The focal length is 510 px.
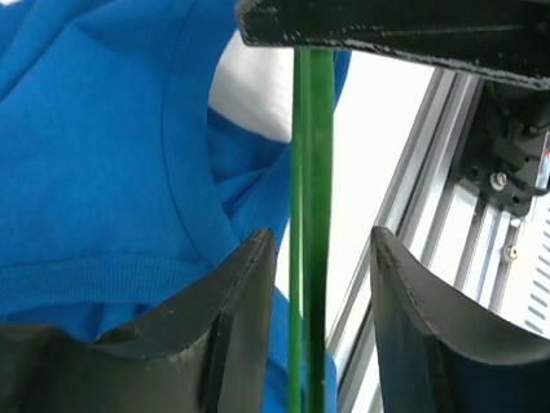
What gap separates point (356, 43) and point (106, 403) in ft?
0.33

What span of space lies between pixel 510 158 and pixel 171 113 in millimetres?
252

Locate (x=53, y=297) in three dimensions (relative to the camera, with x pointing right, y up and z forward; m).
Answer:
(-0.096, -0.039, 0.230)

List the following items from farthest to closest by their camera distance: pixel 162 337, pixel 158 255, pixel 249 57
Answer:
1. pixel 249 57
2. pixel 158 255
3. pixel 162 337

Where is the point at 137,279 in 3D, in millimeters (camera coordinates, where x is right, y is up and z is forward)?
(-65, -34, 250)

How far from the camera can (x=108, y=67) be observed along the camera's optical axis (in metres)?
0.27

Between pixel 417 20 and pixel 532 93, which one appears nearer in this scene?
pixel 417 20

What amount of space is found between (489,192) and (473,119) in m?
0.06

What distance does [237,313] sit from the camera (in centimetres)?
8.8

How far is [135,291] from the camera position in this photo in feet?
0.81

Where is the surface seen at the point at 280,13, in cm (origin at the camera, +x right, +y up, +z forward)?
(0.1, 4.7, 12.0)

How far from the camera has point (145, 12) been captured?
0.25 m

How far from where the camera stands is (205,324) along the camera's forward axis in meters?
0.08

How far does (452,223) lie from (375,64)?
130 millimetres

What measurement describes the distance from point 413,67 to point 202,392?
361mm

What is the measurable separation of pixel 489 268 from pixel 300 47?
0.28 meters

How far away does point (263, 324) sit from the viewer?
0.388 ft

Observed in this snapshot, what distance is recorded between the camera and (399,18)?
0.12 m

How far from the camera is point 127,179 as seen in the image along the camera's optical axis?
26.6cm

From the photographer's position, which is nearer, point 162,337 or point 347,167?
point 162,337

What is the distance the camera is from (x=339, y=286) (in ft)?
1.01

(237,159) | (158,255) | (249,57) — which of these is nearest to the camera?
(158,255)

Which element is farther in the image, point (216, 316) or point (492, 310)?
point (492, 310)
